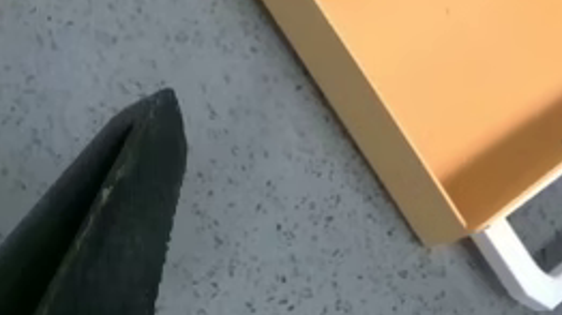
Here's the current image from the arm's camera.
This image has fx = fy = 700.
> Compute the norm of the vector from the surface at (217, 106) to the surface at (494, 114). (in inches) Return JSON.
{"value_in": 6.1}
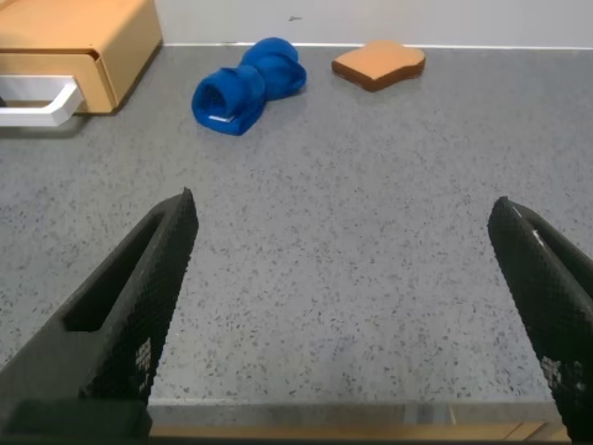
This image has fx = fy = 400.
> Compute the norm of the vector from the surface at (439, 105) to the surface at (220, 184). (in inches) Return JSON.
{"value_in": 11.7}
